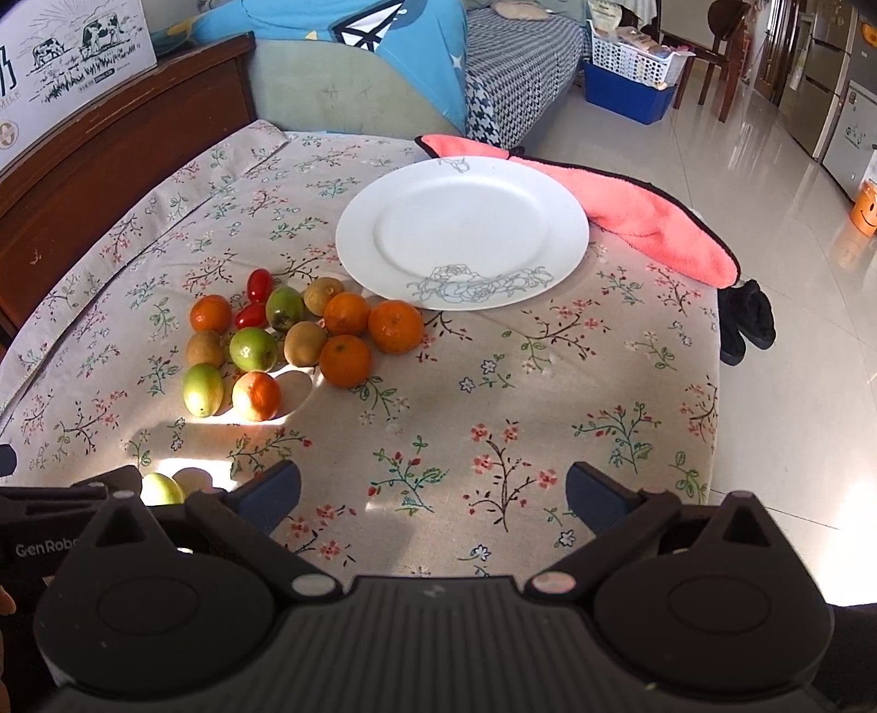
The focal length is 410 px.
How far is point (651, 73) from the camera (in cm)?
111.0
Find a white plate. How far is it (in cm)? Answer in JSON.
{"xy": [473, 231], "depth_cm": 31.7}
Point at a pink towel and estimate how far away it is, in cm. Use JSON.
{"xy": [631, 209], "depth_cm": 30.3}
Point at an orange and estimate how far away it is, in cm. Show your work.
Position in the image: (345, 357)
Opposite edges: (345, 335), (345, 388)
Size in pixels = 388 − 335 = 53 px
Actual size ≈ 3.0 cm
Distance = focal length × actual size / size in pixels = 410 × 3.0 / 53 = 23.2 cm
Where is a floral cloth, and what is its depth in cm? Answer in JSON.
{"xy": [437, 466], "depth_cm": 21.5}
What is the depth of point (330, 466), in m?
0.21
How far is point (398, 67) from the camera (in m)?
0.38
